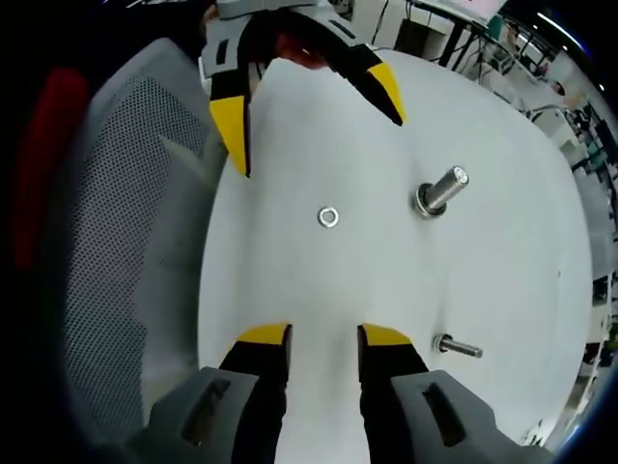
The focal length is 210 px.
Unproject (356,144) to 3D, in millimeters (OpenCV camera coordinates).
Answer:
(46, -103, 209)

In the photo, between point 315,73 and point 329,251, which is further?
point 315,73

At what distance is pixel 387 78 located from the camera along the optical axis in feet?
0.332

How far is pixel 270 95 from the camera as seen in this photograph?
0.762 feet

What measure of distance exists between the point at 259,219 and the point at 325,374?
0.154 metres

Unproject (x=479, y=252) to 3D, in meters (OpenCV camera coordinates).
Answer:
(0.189, 0.018, 0.180)

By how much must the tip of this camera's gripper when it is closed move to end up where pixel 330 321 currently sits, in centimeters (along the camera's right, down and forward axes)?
(0.9, 1.0, 3.8)

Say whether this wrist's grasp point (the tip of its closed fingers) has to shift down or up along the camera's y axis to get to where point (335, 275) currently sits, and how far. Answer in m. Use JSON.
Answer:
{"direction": "up", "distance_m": 0.028}

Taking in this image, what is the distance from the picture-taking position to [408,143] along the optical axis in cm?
21.3

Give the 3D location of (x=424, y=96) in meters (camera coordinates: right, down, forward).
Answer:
(0.180, -0.233, 0.245)

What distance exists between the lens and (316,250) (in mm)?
179

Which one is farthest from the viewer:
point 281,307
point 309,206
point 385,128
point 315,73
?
point 315,73

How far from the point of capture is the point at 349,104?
0.227 m

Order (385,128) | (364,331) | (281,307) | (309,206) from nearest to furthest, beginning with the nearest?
(364,331) < (281,307) < (309,206) < (385,128)

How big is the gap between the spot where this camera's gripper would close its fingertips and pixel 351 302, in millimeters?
51

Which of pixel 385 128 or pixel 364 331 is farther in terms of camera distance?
pixel 385 128

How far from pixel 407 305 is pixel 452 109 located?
326mm

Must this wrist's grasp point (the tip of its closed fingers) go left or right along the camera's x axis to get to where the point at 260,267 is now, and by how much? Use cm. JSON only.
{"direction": "left", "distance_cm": 5.3}

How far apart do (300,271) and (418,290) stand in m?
0.111

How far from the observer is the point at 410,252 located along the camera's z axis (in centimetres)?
18.0

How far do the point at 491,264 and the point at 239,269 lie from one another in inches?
10.94

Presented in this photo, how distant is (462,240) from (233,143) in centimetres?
23.0

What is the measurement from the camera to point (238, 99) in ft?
0.303

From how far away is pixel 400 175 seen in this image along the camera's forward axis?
201 mm

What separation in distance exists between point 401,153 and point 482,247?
148 millimetres

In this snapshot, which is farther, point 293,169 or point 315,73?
point 315,73

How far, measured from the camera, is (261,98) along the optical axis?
0.757 feet
